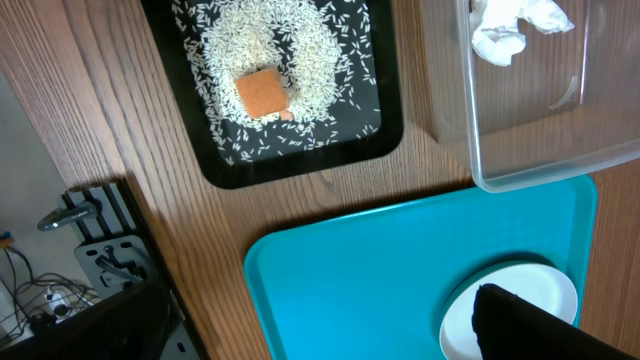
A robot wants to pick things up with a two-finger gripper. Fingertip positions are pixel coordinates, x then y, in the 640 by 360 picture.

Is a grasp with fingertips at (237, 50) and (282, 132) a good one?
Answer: Yes

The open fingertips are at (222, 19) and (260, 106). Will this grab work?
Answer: No

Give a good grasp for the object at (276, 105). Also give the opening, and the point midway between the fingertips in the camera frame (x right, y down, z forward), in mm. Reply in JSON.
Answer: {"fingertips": [[234, 103], [293, 81]], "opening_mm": 59, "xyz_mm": [-53, -82, 301]}

